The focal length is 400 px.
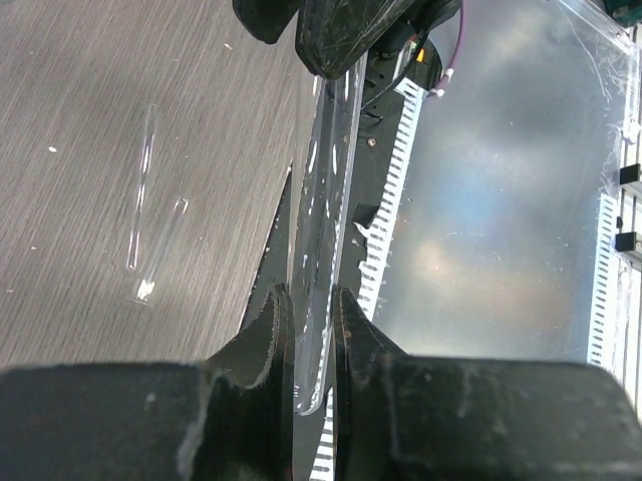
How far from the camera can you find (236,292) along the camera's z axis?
1.163 feet

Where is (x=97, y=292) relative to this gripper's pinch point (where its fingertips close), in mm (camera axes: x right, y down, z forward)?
(-175, 21, 161)

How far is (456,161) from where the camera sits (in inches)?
19.00

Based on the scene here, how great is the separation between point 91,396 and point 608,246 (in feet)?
2.315

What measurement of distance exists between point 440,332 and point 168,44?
402 mm

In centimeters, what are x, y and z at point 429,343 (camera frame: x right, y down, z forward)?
(11.8, 11.0, 42.9)

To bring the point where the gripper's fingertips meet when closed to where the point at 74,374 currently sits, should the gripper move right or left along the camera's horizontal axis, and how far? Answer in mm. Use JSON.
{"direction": "left", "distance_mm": 18}

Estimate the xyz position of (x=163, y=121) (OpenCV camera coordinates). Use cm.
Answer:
(-14.2, -10.8, 35.0)

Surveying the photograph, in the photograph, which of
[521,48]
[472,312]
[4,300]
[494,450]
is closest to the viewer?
[494,450]

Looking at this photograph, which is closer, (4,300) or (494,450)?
(494,450)

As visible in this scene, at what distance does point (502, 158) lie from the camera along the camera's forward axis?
1.687ft

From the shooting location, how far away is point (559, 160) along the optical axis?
1.842 feet

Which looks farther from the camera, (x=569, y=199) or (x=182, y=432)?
(x=569, y=199)

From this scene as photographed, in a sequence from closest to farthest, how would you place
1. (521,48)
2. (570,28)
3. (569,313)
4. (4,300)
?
(4,300)
(569,313)
(521,48)
(570,28)

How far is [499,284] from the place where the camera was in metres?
0.481

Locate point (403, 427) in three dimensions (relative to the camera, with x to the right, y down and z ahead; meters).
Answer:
(0.008, 0.018, 0.037)

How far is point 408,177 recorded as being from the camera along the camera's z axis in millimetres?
450

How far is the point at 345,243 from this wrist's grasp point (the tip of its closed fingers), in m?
0.255

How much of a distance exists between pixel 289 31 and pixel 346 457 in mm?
434

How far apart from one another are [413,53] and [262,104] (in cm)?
21.1

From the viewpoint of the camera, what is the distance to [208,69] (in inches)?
14.69

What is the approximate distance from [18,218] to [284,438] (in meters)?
0.317

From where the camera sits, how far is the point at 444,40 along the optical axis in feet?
1.658

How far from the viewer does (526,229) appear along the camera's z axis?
513mm

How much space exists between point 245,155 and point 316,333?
26.1 centimetres

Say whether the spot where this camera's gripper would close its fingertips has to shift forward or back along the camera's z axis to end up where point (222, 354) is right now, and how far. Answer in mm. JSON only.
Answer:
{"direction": "back", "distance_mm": 67}

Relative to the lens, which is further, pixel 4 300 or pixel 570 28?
pixel 570 28
